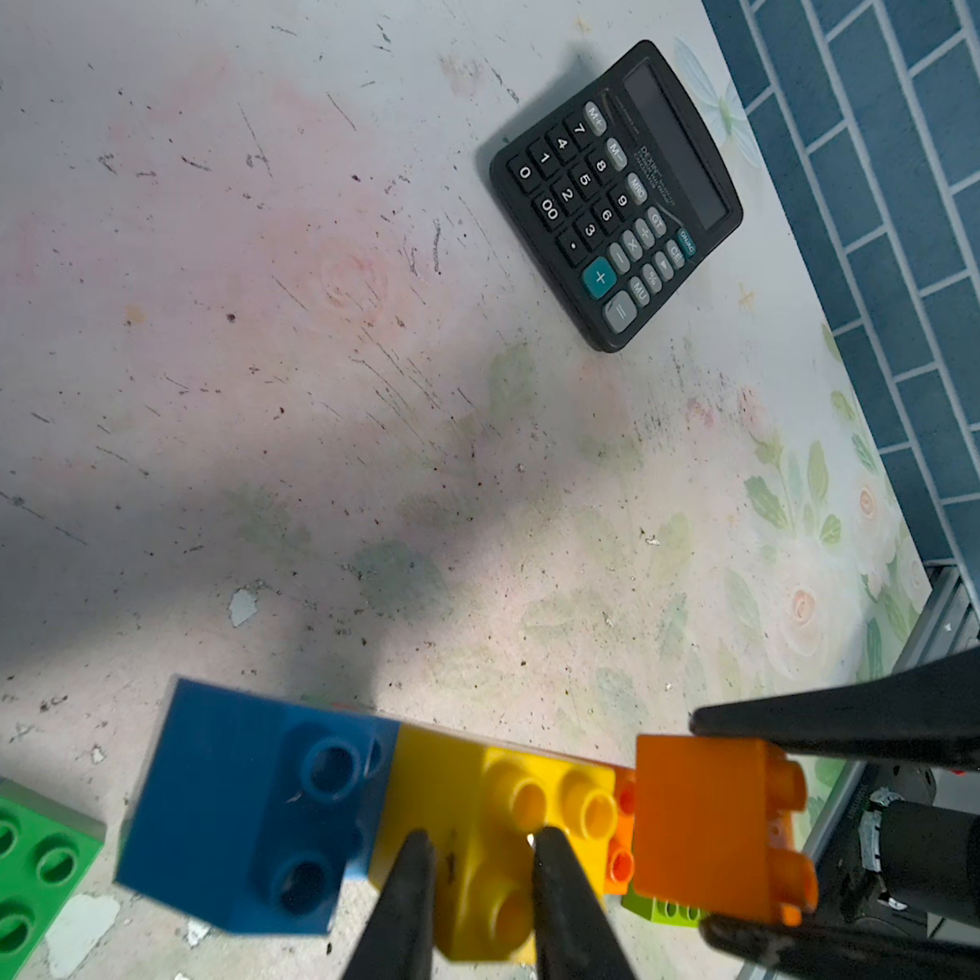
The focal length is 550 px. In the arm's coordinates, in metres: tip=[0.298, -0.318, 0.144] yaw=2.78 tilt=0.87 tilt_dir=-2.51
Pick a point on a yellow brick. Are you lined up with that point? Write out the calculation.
Yellow brick: pixel (483, 789)
Spot straight below the gripper: (484, 837)
Offset right in the picture ≈ -0.005 m
Offset up in the picture ≈ 0.009 m
Picture right, in the arm's axes = (cos(yaw), sin(yaw)) = (cos(2.78), sin(2.78)) = (-0.935, 0.354)
Picture up, in the arm's axes = (-sin(yaw), cos(yaw)) = (-0.354, -0.935)
Move = offset right · picture right + offset up · picture up = -0.005 · (-0.935, 0.354) + 0.009 · (-0.354, -0.935) = (0.001, -0.010) m
Target = tip + move = (0.298, -0.318) + (0.001, -0.010) = (0.299, -0.328) m
Length of the move = √(0.001² + (-0.010)²) = 0.010 m
Lined up (within 0.02 m)? 0.010 < 0.02, so yes
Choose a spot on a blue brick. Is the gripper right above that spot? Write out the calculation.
Blue brick: pixel (227, 807)
Spot straight below the gripper: (484, 837)
Offset right in the picture ≈ -0.040 m
Offset up in the picture ≈ 0.006 m
Picture right, in the arm's axes = (cos(yaw), sin(yaw)) = (cos(2.78), sin(2.78)) = (-0.935, 0.354)
Picture up, in the arm's axes = (-sin(yaw), cos(yaw)) = (-0.354, -0.935)
Move = offset right · picture right + offset up · picture up = -0.040 · (-0.935, 0.354) + 0.006 · (-0.354, -0.935) = (0.035, -0.020) m
Target = tip + move = (0.298, -0.318) + (0.035, -0.020) = (0.333, -0.338) m
Length of the move = √(0.035² + (-0.020)²) = 0.040 m
Lined up (within 0.02 m)? 0.040 ≥ 0.02, so no
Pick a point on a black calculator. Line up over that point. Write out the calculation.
Black calculator: pixel (617, 194)
Spot straight below the gripper: (484, 837)
Offset right in the picture ≈ 0.158 m
Offset up in the picture ≈ 0.275 m
Picture right, in the arm's axes = (cos(yaw), sin(yaw)) = (cos(2.78), sin(2.78)) = (-0.935, 0.354)
Picture up, in the arm's axes = (-sin(yaw), cos(yaw)) = (-0.354, -0.935)
Move = offset right · picture right + offset up · picture up = 0.158 · (-0.935, 0.354) + 0.275 · (-0.354, -0.935) = (-0.245, -0.201) m
Target = tip + move = (0.298, -0.318) + (-0.245, -0.201) = (0.053, -0.519) m
Length of the move = √((-0.245)² + (-0.201)²) = 0.317 m
Lined up before moving (within 0.02 m)? 0.317 ≥ 0.02, so no
